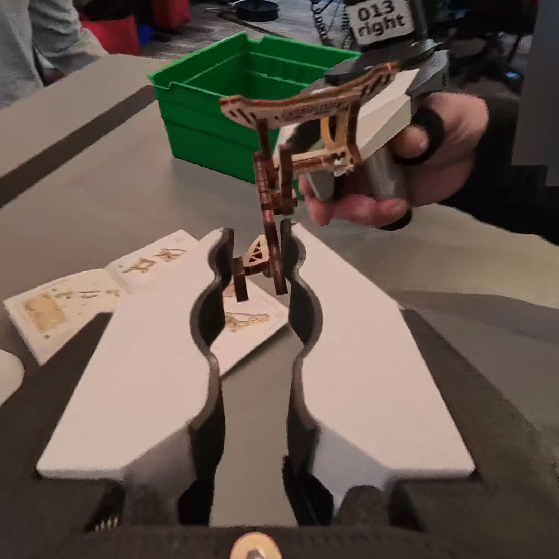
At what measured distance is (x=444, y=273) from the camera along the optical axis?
0.408 metres

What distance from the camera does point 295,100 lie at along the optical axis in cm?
13.7

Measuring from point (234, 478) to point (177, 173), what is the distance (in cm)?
36.5

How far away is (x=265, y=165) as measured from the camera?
0.143 metres

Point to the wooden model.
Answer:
(299, 152)

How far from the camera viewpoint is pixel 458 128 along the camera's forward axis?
283mm

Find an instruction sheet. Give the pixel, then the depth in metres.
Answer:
[84, 300], 0.342 metres

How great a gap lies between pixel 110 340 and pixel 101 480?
30mm

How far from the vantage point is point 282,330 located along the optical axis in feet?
1.139

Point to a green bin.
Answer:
(211, 104)

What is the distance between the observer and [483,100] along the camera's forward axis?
302mm

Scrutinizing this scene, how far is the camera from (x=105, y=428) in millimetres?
68

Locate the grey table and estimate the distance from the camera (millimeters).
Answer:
[84,152], 528 millimeters

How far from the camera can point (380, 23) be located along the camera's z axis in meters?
0.286

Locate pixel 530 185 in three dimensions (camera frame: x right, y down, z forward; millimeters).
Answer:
(186, -71, 320)

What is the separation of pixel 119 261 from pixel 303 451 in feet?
1.150

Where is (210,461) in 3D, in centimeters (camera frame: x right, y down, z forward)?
(-1.3, 3.3, 7.7)
